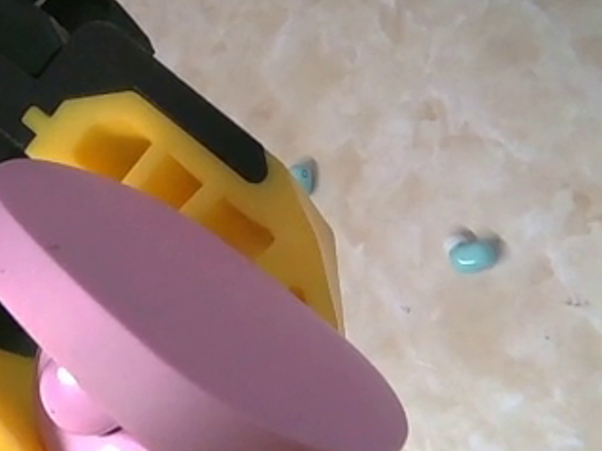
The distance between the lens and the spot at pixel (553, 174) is 38.7 centimeters.
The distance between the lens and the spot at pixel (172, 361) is 6.6 centimeters.
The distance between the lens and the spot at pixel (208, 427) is 6.4 centimeters.
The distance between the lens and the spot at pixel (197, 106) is 11.7 centimeters.
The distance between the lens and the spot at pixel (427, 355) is 40.0 centimeters.
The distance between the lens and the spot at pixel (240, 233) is 11.9 centimeters.
